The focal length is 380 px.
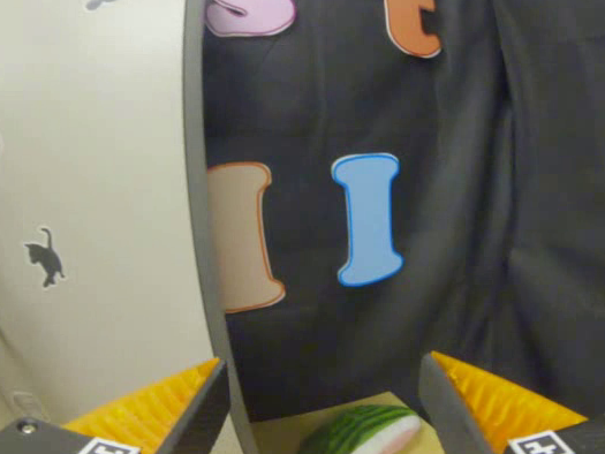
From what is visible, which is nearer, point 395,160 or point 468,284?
point 395,160

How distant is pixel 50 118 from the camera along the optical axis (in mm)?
244

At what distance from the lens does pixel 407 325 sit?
81.3 centimetres

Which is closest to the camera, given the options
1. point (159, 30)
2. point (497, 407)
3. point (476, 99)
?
point (497, 407)

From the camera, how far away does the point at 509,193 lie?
0.81m

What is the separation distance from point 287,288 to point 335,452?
14.22 inches

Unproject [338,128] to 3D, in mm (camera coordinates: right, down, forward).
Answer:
(70, -220, 701)

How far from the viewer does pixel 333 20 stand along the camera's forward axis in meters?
0.67

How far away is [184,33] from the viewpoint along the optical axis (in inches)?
10.76

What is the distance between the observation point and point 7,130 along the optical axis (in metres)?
0.23

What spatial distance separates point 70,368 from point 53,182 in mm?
184

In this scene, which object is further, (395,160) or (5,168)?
(395,160)

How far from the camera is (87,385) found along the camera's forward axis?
268 mm

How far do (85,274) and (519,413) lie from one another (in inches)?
11.92

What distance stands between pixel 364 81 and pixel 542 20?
56.2 centimetres

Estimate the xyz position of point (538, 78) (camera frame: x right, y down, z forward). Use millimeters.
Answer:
(589, -415, 717)

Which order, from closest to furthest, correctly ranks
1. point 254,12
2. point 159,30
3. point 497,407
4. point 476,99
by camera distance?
point 497,407, point 159,30, point 254,12, point 476,99

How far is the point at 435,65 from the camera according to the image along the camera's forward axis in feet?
2.49

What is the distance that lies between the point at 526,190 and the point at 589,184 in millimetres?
175

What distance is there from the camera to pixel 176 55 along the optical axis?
274 millimetres

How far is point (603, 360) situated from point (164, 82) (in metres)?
0.97

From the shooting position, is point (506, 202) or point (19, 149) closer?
point (19, 149)

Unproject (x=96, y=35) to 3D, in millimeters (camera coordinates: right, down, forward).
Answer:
(-186, -189, 249)
